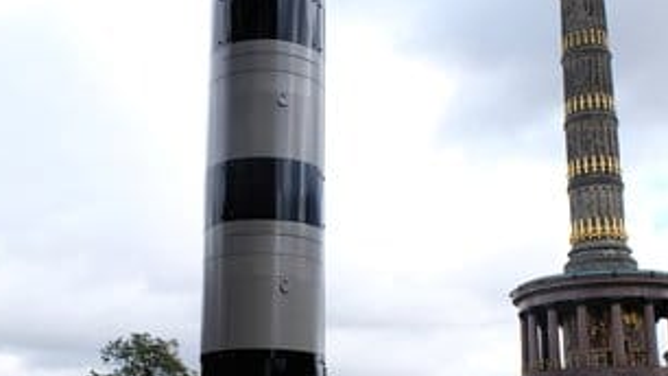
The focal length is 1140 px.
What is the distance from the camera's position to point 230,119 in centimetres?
704

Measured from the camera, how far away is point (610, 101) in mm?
64469

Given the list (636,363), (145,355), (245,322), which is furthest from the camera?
(145,355)

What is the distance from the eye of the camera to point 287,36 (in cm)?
717

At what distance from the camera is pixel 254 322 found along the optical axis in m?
6.66

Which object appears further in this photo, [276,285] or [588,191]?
[588,191]

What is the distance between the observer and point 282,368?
6677 millimetres

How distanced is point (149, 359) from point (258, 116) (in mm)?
68017

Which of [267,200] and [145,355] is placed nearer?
[267,200]

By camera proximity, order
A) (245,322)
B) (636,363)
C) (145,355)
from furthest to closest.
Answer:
(145,355), (636,363), (245,322)

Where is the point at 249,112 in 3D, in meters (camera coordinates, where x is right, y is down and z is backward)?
(-0.52, -0.46, -6.98)

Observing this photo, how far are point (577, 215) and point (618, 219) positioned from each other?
2.23 meters

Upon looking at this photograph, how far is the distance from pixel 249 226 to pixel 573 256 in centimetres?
5789

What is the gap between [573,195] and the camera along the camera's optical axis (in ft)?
209

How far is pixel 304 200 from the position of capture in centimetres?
698

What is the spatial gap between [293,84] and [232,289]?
1.35 metres

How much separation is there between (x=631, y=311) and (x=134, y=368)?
3156cm

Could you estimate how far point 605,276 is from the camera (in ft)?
193

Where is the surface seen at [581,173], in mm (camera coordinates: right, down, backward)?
(13727, -779, -63791)

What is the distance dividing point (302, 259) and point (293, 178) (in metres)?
0.50

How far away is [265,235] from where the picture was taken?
22.3 ft

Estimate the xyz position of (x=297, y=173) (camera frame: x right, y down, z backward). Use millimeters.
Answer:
(-222, -87, -6976)

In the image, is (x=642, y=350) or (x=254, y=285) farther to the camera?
(x=642, y=350)
